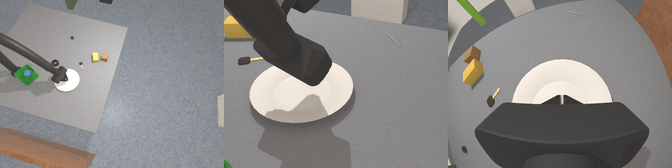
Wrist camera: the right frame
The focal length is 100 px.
Q1. How far are the pincers' tips from the block at (x=472, y=72) (cm)? Leave out the unit.
A1. 27.9

Q2. Along the approach axis, how far is the drill bit at (x=576, y=13) ahead of the jaws (cm)? Leave out the unit.
A2. 15.4

Q3. Gripper needs to face the drill bit at (x=576, y=13). What's the shift across and up/down (cm)? Leave out the unit. Positive means right and up.
A3. +4.6, +20.8

